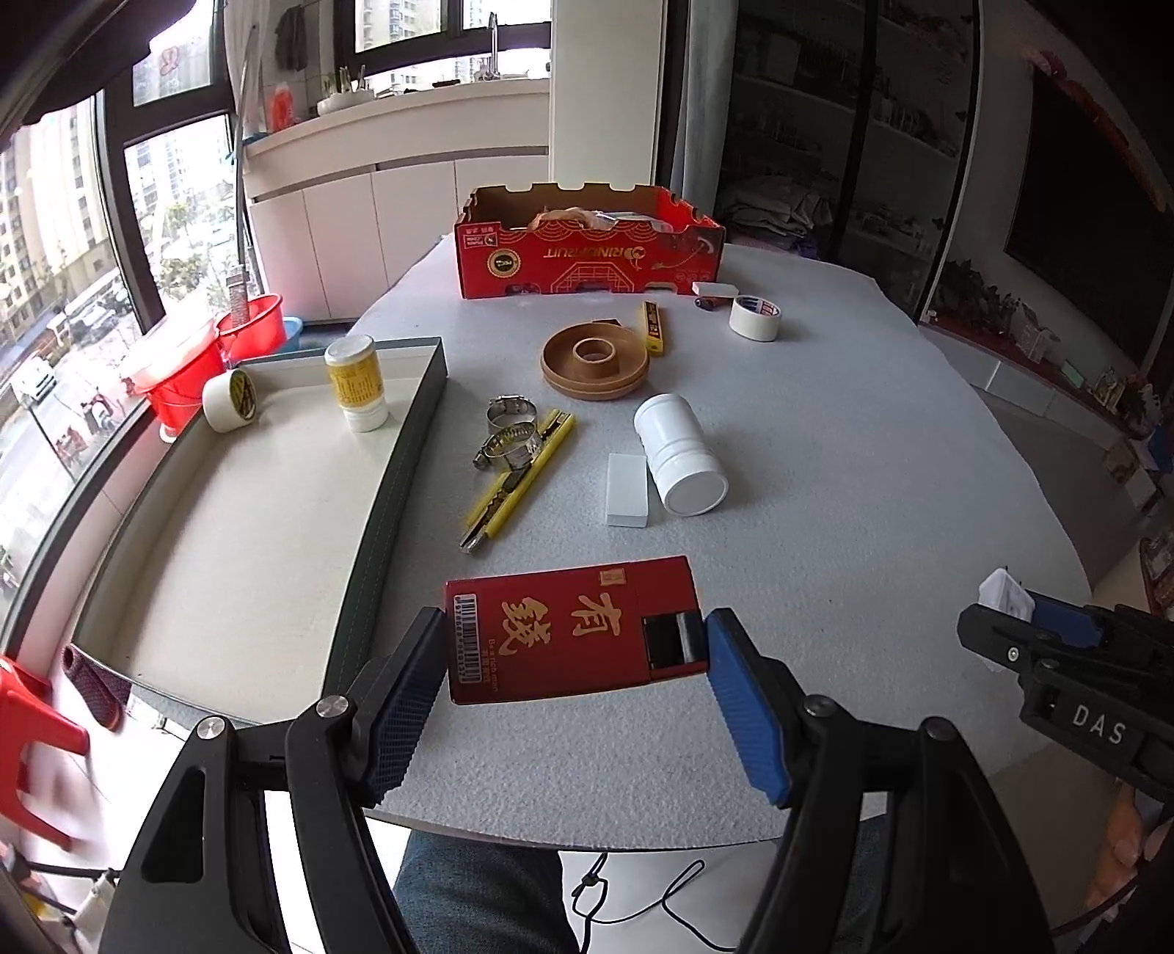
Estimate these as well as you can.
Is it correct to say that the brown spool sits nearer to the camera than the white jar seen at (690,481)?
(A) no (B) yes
(A) no
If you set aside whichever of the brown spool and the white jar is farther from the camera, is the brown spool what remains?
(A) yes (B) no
(B) no
